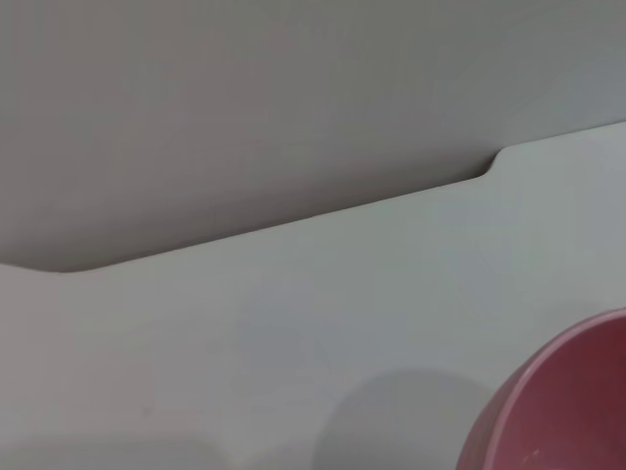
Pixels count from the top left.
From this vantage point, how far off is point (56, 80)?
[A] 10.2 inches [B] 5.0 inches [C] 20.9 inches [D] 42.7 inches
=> A
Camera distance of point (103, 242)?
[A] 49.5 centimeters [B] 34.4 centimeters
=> B
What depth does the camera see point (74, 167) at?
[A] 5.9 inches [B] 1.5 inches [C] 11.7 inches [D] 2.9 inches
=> C
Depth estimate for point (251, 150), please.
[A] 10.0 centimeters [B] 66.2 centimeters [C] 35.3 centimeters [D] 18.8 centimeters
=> C
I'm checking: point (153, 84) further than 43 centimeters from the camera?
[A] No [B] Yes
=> A
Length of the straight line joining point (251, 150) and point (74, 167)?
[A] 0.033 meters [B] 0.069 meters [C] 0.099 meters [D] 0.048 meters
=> C
